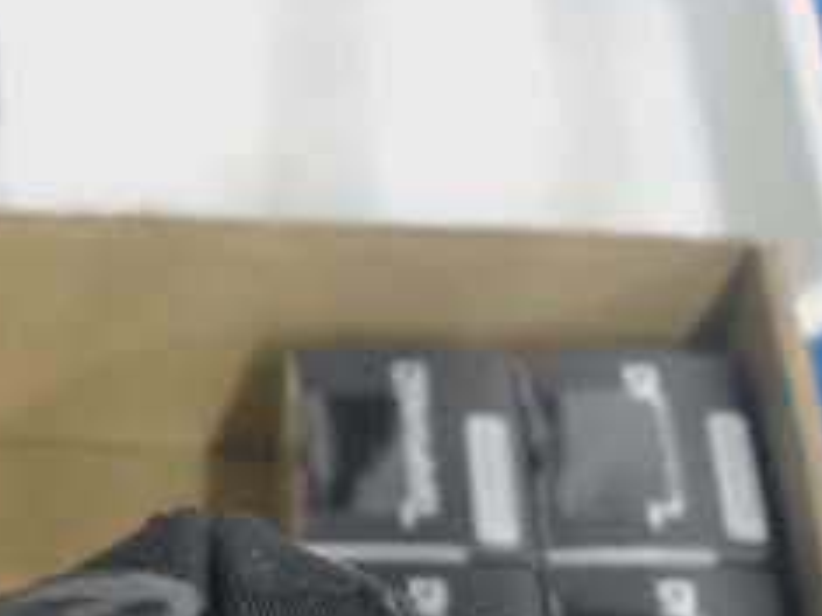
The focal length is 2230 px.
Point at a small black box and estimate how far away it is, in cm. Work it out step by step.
Position in the image: (641, 435)
Edge pixels: (536, 460), (756, 453)
Apparent size = √((756 - 536)² + (460 - 453)²) = 220 px
Actual size ≈ 4.6 cm
Depth = focal length · actual size / apparent size = 2230 · 4.6 / 220 = 46.6 cm
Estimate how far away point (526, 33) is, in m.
0.623
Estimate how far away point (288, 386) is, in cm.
46.3
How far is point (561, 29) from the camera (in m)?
0.625
